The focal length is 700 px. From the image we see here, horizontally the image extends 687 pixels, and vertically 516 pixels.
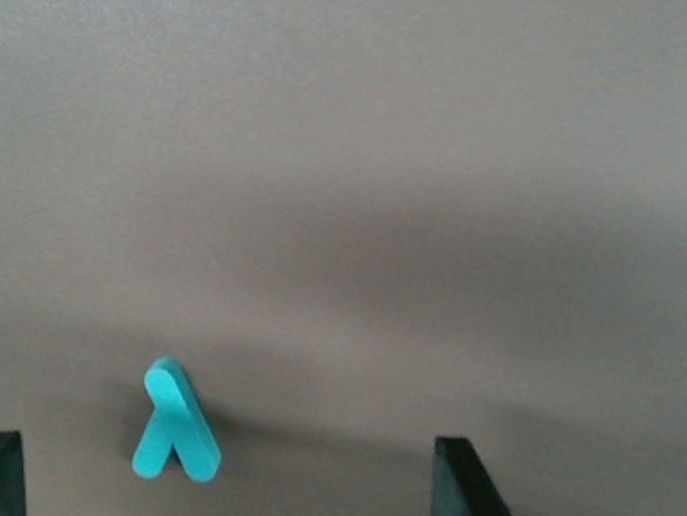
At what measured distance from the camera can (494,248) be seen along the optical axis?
0.189 meters

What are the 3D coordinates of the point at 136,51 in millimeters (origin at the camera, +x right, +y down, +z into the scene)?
(-55, -55, 178)

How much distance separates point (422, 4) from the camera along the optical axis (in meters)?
0.175

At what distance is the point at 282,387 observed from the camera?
0.648 feet

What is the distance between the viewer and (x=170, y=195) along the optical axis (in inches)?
7.32

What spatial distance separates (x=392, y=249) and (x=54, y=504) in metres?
0.125

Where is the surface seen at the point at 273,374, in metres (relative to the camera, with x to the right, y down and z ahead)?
(-0.020, 0.032, 0.197)

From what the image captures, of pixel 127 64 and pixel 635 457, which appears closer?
pixel 127 64

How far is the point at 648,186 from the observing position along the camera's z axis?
185 mm

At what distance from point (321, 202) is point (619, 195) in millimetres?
77

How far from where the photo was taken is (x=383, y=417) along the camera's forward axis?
0.653 feet

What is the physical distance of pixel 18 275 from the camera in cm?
19.1

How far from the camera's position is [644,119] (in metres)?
0.181

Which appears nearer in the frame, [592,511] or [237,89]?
[237,89]

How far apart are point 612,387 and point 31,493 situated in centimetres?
16.9

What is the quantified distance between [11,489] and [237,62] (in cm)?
11.3

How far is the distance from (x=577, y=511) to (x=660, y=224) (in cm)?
8.2

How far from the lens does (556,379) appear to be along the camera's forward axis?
0.644 ft

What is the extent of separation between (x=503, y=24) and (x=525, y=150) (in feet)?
0.107

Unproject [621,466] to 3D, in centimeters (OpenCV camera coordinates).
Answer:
(7.5, 5.6, 20.1)
